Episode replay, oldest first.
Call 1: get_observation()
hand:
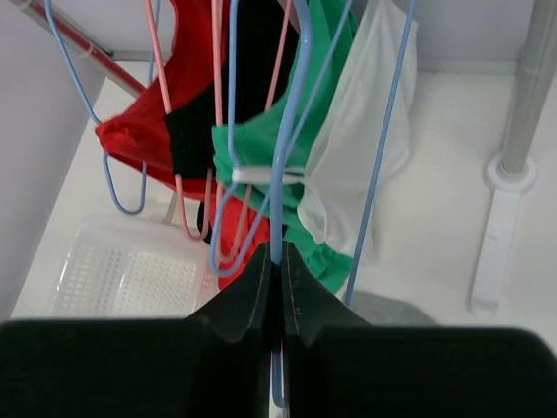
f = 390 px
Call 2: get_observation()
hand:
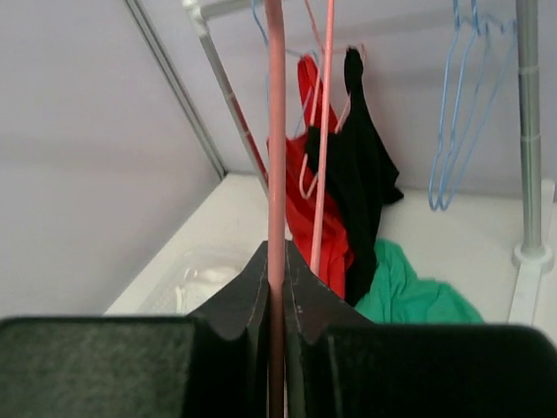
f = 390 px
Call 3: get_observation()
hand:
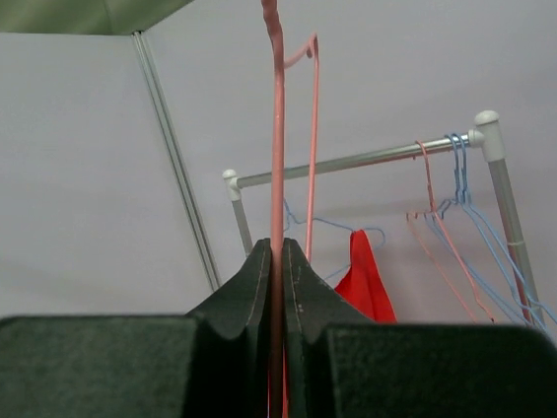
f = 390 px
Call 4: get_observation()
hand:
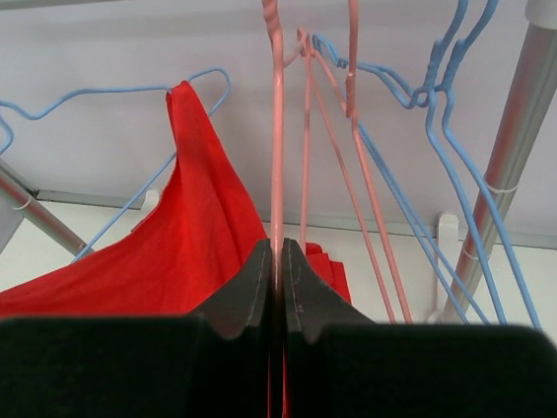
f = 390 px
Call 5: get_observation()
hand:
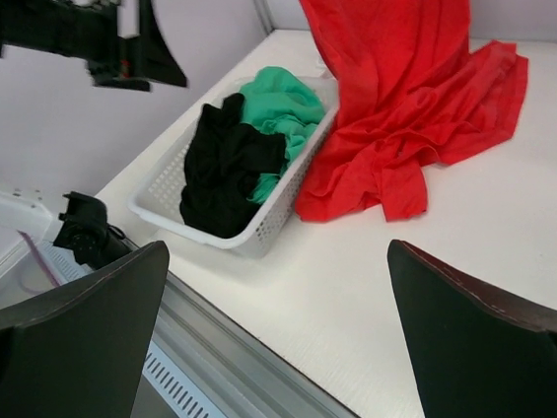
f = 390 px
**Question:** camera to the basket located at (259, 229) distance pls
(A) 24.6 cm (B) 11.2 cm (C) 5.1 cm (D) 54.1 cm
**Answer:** (D) 54.1 cm

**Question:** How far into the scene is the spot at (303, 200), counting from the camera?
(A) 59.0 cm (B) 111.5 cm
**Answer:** (A) 59.0 cm

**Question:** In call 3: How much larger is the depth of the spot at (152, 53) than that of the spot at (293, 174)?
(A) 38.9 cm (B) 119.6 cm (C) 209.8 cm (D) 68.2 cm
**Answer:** (A) 38.9 cm

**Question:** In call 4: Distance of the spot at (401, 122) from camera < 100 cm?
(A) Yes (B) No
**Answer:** (A) Yes

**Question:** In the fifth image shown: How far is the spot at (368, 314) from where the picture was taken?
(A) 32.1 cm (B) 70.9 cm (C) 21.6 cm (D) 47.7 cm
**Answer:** (D) 47.7 cm

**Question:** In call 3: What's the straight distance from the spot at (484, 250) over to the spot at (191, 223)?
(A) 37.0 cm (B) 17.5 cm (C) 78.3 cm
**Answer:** (C) 78.3 cm

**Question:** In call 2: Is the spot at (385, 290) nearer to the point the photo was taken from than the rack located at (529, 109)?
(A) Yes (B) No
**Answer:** (B) No

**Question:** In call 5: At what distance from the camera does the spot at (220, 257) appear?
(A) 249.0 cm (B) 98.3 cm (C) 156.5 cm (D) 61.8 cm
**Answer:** (D) 61.8 cm

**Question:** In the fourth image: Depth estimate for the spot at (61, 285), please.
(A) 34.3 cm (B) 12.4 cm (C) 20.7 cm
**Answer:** (A) 34.3 cm

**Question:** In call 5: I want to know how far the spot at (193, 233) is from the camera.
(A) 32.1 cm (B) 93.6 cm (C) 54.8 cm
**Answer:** (C) 54.8 cm

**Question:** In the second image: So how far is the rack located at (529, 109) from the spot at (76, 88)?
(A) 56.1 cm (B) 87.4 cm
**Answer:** (B) 87.4 cm

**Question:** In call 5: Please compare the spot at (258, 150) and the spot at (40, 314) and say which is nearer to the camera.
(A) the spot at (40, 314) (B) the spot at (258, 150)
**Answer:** (A) the spot at (40, 314)

